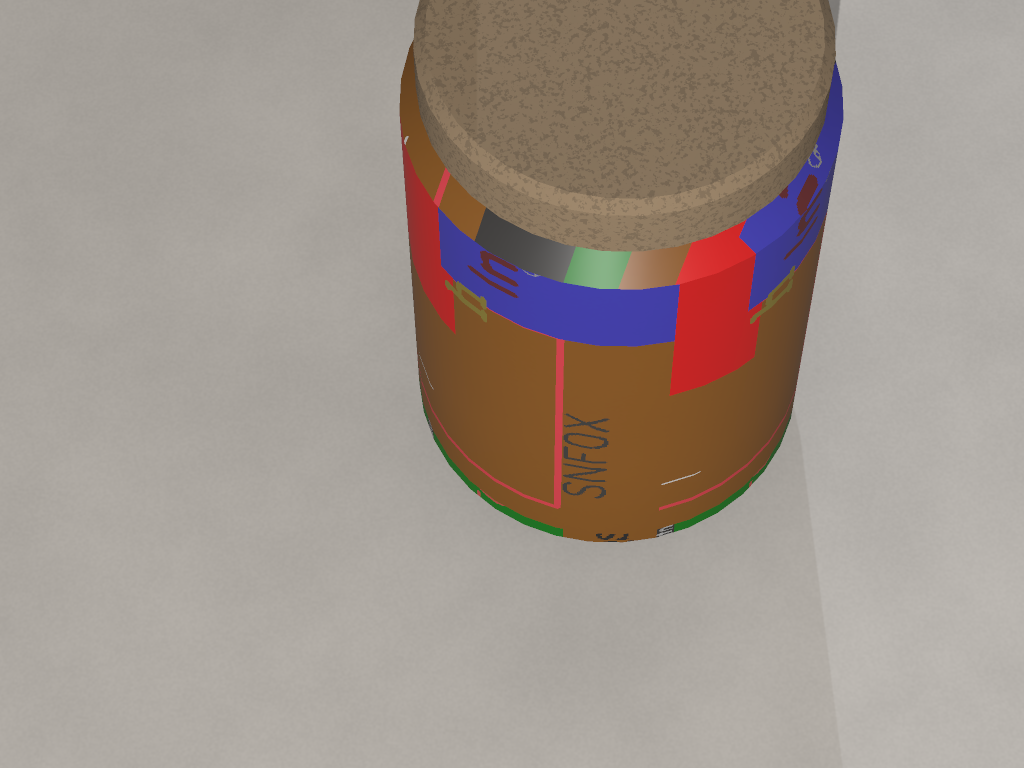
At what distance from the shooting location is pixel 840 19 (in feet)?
2.002

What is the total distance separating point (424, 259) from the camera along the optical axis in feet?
1.612

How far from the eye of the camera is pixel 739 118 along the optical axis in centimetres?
45.0

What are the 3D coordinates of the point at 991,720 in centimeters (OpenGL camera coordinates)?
(9.2, -6.5, -53.1)

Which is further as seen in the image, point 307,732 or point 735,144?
point 307,732

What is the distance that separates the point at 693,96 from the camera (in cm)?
45.2

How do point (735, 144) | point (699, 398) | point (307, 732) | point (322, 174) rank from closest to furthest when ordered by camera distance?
point (735, 144) < point (699, 398) < point (307, 732) < point (322, 174)

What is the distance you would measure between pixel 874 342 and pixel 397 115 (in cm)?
11.5

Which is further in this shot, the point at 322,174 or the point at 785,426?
the point at 322,174

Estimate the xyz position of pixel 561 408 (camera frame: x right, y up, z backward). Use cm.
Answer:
(0.9, -0.4, -49.7)

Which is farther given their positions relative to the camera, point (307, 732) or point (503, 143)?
point (307, 732)

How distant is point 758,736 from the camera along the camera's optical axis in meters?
0.530

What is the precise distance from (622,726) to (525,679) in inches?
0.83

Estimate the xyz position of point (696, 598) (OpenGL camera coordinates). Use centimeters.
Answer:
(3.6, -4.2, -54.4)

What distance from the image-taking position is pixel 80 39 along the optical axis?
1.998 feet

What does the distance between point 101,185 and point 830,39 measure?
193mm

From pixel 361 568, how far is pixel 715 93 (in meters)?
0.142

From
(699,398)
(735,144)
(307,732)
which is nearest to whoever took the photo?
(735,144)

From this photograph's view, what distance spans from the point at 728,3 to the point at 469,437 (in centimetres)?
11.0

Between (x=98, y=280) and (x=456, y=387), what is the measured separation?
0.332 ft

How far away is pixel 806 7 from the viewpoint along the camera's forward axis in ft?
1.510

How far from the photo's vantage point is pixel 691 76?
0.454 m

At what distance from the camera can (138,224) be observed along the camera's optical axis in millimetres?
586
